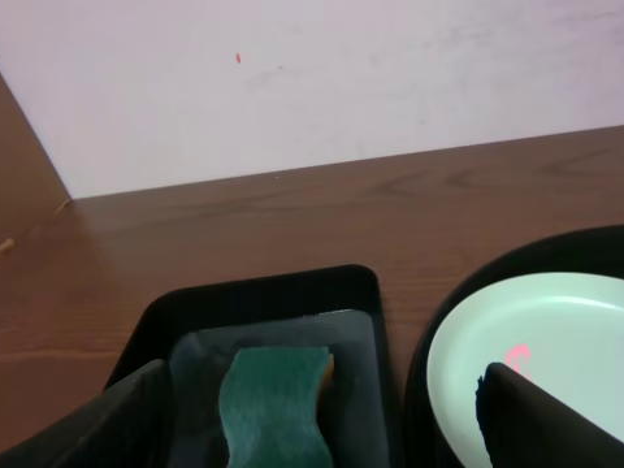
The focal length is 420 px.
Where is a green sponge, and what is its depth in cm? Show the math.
Location: (276, 377)
Endpoints: (219, 407), (316, 407)
Apparent size = 316 − 219 = 97 px
Actual size ≈ 6.1 cm
Depth = focal length × actual size ÷ apparent size = 420 × 6.1 ÷ 97 = 26.4 cm
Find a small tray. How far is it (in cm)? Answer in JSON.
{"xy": [614, 251], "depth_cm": 33.4}
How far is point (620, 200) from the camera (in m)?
0.404
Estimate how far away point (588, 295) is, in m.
0.293
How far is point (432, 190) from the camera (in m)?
0.494
